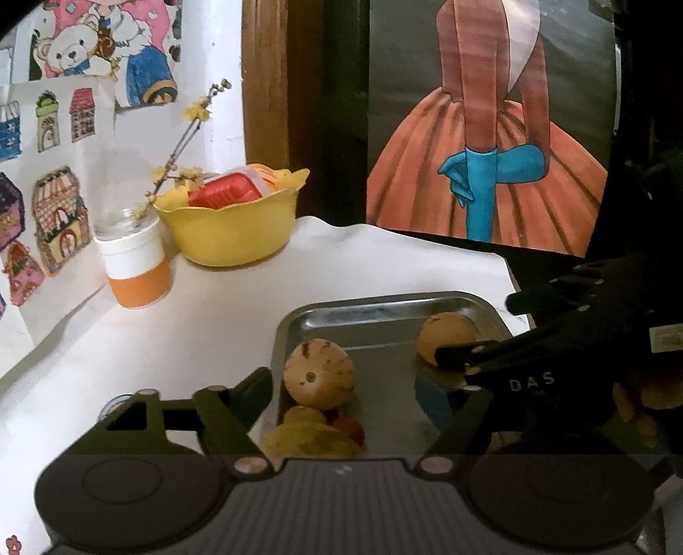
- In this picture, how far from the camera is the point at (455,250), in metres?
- 0.454 m
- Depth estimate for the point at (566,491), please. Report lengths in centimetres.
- 4.1 cm
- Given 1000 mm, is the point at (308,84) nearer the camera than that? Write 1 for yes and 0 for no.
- 1
